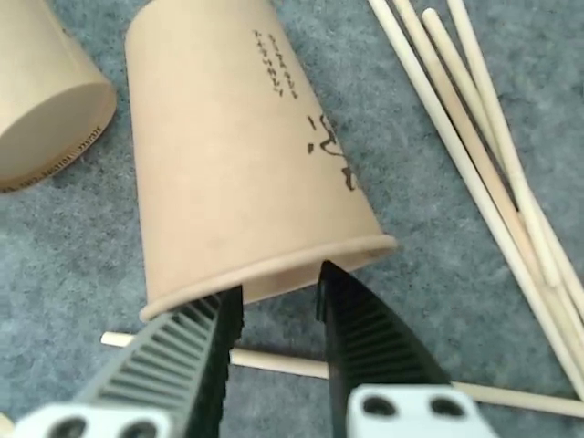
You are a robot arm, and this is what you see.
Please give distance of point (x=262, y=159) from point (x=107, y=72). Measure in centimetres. 10.9 centimetres
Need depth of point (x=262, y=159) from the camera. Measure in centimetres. The camera is 10.5 centimetres from point (x=262, y=159).
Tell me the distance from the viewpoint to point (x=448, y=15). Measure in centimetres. I'd estimate 17.5 centimetres.
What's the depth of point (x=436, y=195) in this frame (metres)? The camera is 0.171 metres from point (x=436, y=195).
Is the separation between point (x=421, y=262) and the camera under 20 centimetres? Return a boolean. true
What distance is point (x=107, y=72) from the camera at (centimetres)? The camera is 17.4 centimetres from point (x=107, y=72).
